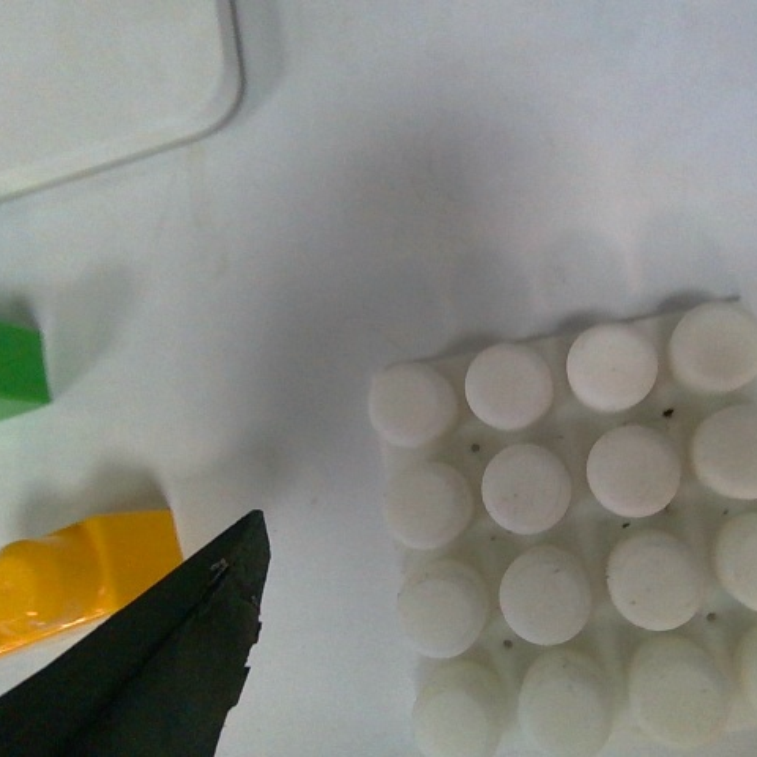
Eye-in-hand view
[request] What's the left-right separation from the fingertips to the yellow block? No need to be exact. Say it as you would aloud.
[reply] thirteen centimetres to the left
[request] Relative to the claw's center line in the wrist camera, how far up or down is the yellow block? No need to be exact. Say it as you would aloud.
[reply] seven centimetres down
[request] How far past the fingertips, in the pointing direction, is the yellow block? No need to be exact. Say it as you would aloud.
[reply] five centimetres
